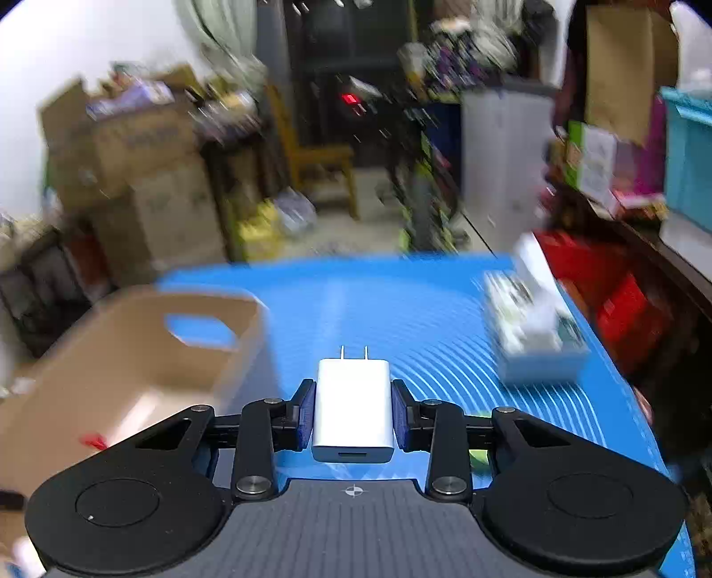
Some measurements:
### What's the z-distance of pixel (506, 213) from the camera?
approx. 132.0 cm

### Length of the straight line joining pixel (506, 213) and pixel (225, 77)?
approx. 163.0 cm

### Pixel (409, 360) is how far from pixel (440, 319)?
approx. 8.3 cm

